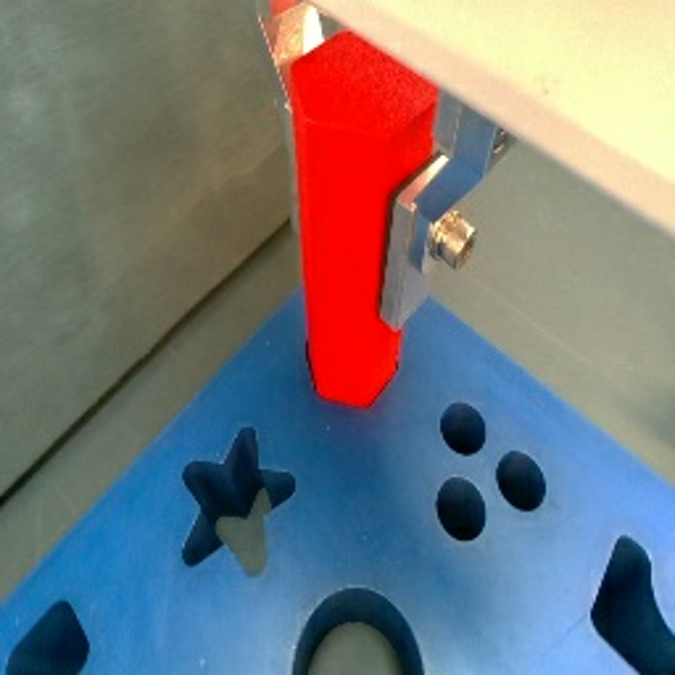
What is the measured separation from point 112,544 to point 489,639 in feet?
0.437

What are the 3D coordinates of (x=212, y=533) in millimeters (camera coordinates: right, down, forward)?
(-47, 59, 166)

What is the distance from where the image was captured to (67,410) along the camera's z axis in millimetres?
226

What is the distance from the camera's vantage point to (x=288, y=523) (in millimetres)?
151

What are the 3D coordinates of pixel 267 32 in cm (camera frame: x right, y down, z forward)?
(-1.7, -6.2, 11.1)

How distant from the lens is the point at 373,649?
0.557 feet

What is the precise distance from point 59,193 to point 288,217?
0.142m

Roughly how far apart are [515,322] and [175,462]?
207mm

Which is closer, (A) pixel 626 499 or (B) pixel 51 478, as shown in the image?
(A) pixel 626 499

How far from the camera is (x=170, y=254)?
25.6cm

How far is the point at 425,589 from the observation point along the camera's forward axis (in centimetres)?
13.8

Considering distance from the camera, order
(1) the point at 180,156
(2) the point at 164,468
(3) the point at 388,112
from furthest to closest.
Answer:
(1) the point at 180,156
(2) the point at 164,468
(3) the point at 388,112

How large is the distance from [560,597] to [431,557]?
0.042 meters

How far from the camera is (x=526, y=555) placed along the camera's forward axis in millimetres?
142

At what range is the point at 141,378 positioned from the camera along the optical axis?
0.819 ft

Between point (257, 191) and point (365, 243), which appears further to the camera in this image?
point (257, 191)

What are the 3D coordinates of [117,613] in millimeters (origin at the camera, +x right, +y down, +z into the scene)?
(-72, 70, 139)

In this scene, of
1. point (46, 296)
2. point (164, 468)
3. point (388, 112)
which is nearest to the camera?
point (388, 112)

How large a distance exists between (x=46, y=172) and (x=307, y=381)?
0.560ft

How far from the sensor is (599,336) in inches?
9.94

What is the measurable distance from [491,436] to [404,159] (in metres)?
0.096

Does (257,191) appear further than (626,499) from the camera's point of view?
Yes

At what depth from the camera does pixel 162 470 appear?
162 millimetres
